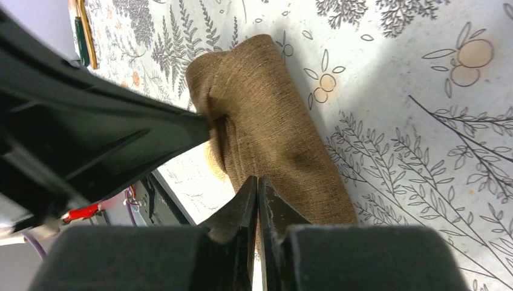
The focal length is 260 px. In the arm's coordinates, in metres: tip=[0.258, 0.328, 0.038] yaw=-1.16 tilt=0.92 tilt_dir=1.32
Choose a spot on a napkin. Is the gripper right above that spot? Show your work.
Napkin: pixel (266, 115)
Spot straight below the gripper: (294, 163)
Offset right in the picture: about -0.003 m
Offset up in the picture: about 0.036 m
Picture right, in the arm's axes = (cos(yaw), sin(yaw)) = (cos(-1.16), sin(-1.16)) = (0.399, -0.917)
Picture up, in the arm's axes = (-sin(yaw), cos(yaw)) = (0.917, 0.399)
Move = offset right * picture right + offset up * picture up = -0.003 * (0.399, -0.917) + 0.036 * (0.917, 0.399) = (0.032, 0.017) m
Goal = tip + move = (0.258, 0.328) + (0.032, 0.017) = (0.290, 0.345) m
Length of the move = sqrt(0.032^2 + 0.017^2) = 0.036 m
Lined up (within 0.02 m)? 0.036 >= 0.02, so no
